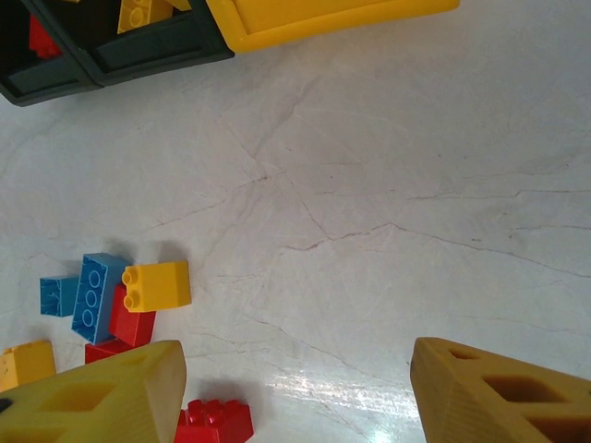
Question: At a 3 cm opening, is the yellow lego seen at (159, 286) too wide for the gripper fingers? True or false?
Answer: True

Question: So if the yellow lego seen at (159, 286) were to go to where the red lego seen at (132, 328) is, what's that move in the camera's left/right, up/down and forward/back?
Answer: 2.7 cm to the left, 3.4 cm down and 2.0 cm forward

